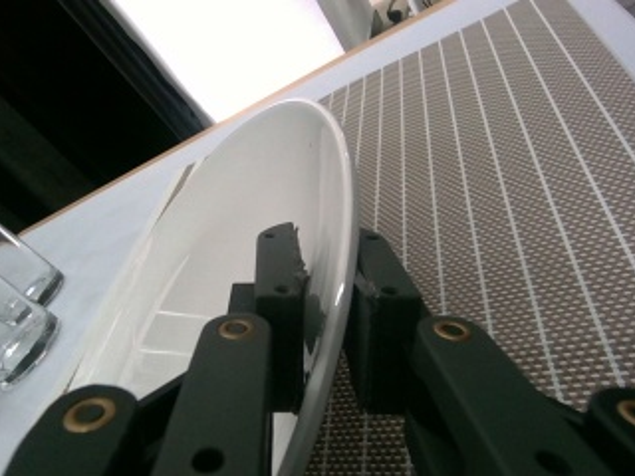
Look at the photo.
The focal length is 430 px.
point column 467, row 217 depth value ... 7 in
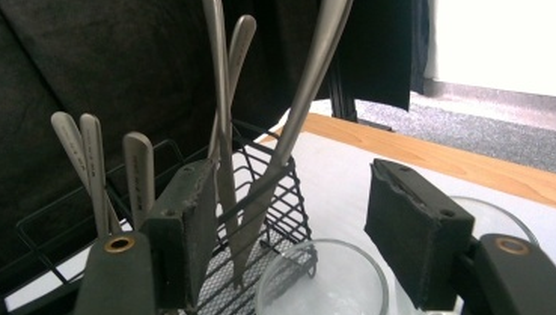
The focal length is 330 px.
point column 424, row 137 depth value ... 59 in
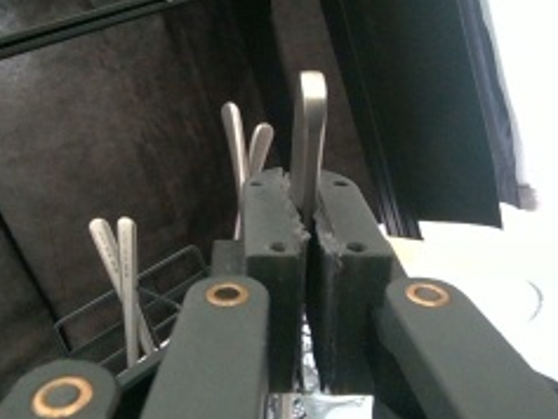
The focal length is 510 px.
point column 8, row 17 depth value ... 40 in
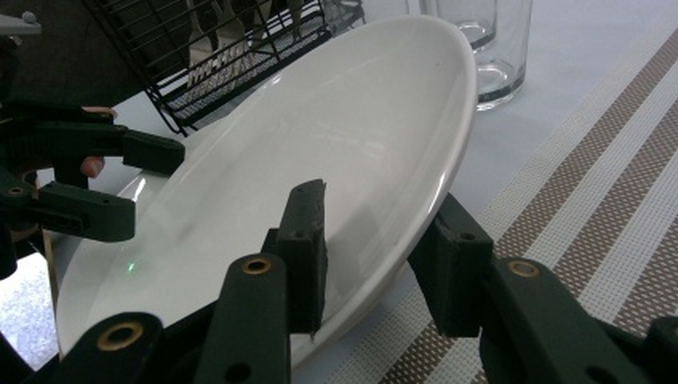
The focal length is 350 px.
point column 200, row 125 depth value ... 11 in
